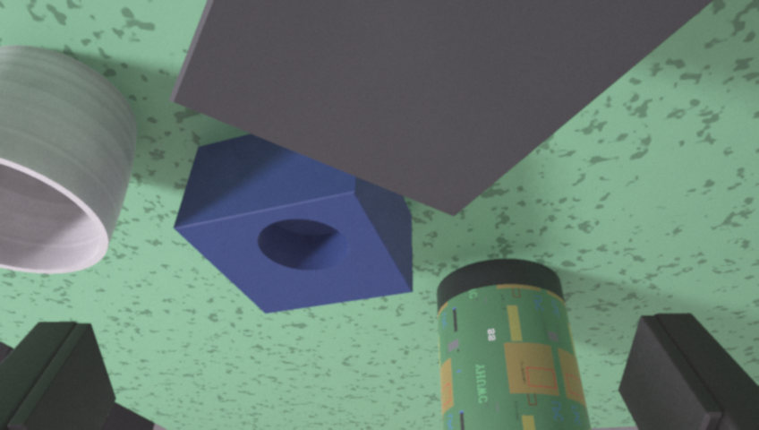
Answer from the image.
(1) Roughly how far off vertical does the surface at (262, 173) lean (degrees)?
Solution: 0
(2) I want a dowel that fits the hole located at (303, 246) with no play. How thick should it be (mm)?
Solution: 33
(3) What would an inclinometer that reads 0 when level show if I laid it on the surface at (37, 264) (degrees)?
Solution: 88
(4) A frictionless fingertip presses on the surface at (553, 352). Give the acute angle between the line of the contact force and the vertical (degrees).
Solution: 90
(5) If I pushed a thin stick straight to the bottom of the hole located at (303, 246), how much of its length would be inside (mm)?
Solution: 17
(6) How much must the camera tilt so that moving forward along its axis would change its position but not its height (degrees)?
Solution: 37
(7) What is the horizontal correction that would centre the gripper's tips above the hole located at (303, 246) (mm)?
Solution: 80
